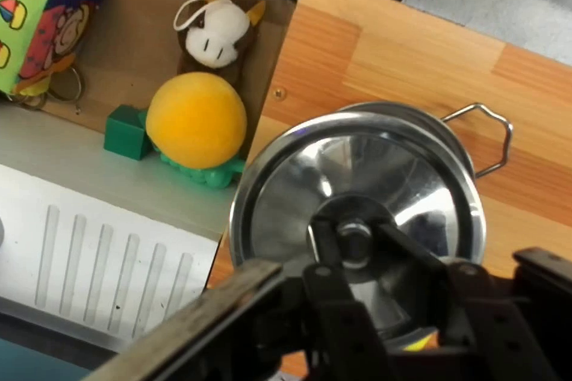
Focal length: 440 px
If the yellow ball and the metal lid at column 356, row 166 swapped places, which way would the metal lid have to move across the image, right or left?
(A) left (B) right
A
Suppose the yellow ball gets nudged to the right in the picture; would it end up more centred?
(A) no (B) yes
B
